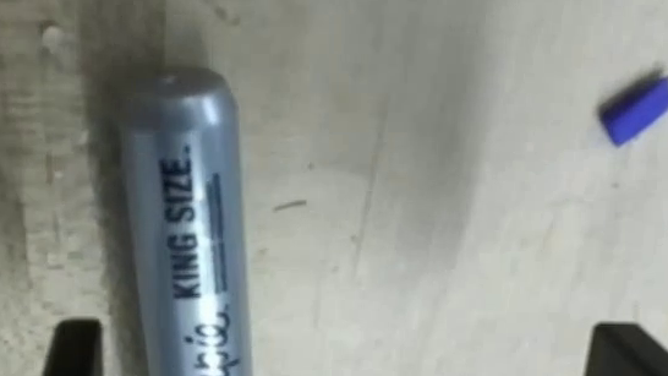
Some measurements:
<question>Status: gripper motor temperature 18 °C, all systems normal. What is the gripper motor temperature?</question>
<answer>The gripper motor temperature is 18 °C.</answer>
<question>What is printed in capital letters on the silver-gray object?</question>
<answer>It has the words "KING SIZE." printed on it in dark capital letters.</answer>
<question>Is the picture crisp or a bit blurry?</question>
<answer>The picture is a bit blurry, with soft edges and little fine detail.</answer>
<question>What's the z-distance of pixel (214, 208) from the camera in cm?</question>
<answer>15.4 cm</answer>
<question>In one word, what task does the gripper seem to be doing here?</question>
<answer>Picking</answer>
